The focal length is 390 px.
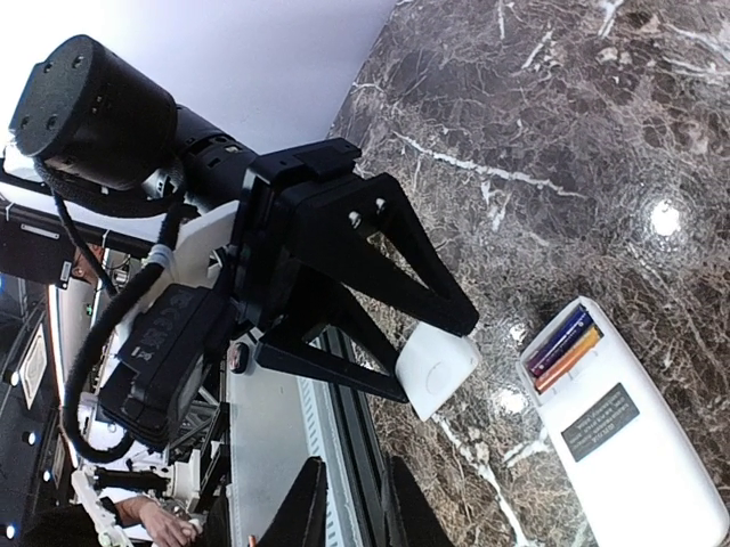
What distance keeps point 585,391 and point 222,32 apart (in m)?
0.709

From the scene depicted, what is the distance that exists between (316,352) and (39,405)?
6.451m

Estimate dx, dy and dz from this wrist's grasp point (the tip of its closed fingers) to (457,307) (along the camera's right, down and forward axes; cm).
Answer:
(4.1, -3.9, 5.8)

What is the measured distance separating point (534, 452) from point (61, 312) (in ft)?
20.926

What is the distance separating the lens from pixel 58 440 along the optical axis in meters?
4.665

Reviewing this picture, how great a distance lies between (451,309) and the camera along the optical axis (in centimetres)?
14.9

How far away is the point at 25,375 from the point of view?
3.738m

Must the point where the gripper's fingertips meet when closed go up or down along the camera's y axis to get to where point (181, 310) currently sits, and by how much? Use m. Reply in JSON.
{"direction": "up", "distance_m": 0.040}

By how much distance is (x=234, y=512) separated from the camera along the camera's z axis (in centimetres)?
62.1

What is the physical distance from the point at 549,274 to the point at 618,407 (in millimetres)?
91

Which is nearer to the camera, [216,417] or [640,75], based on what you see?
[640,75]

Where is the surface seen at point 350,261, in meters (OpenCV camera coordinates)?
(-0.001, -0.005, 0.141)

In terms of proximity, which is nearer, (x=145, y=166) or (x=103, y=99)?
(x=103, y=99)

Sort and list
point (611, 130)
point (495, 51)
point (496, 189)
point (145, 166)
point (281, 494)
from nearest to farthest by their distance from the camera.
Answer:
point (145, 166) < point (611, 130) < point (496, 189) < point (495, 51) < point (281, 494)

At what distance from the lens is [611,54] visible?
0.586 ft

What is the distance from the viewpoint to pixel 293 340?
183 mm

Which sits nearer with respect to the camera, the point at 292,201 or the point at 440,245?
the point at 292,201

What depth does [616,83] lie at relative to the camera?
0.175 metres

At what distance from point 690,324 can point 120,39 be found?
813 mm

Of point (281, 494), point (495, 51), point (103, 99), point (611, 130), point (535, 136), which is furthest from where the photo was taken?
point (281, 494)

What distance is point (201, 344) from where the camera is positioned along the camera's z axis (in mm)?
114

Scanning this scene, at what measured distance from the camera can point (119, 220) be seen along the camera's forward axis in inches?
28.43

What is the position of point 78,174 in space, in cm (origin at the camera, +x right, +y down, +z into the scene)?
(-11.9, -4.3, 13.5)

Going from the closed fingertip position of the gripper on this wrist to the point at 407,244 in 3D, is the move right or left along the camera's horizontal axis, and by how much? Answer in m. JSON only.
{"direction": "right", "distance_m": 0.023}

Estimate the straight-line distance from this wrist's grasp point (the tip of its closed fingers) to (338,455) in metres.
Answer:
0.281

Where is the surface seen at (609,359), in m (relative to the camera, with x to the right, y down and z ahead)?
(0.110, 0.037, 0.141)

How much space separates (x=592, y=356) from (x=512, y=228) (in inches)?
4.22
